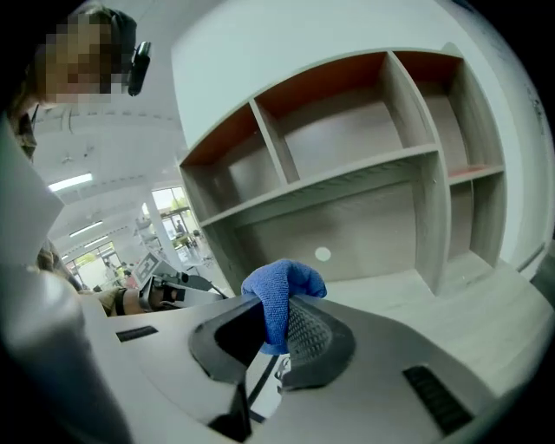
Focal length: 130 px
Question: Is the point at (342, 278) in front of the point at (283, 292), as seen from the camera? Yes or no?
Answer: no

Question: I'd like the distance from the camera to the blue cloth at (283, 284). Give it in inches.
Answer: 3.7 in

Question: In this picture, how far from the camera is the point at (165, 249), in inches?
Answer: 114.1 in

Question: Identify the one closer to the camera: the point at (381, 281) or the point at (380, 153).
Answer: the point at (380, 153)

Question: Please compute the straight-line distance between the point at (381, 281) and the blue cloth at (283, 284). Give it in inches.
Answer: 16.3 in

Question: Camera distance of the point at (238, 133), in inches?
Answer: 13.1 in

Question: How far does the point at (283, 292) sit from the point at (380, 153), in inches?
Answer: 15.3 in

